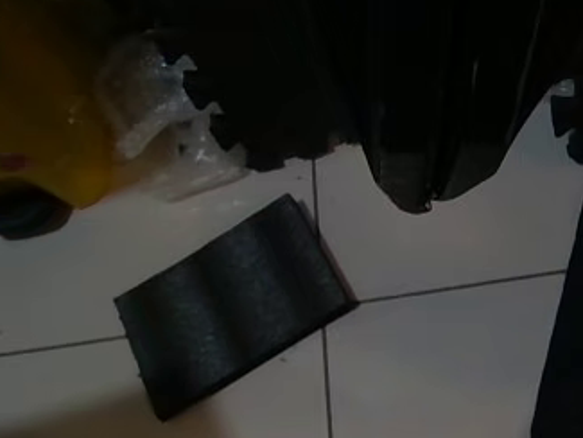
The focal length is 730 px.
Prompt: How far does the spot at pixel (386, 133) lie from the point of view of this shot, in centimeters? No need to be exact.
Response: approx. 8 cm

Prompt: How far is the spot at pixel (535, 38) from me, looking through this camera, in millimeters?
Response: approx. 69 mm

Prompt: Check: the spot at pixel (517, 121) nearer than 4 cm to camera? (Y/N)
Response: N

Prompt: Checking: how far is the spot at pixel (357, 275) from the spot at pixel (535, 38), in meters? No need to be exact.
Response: approx. 0.69 m

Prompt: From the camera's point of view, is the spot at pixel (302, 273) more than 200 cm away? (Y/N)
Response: N

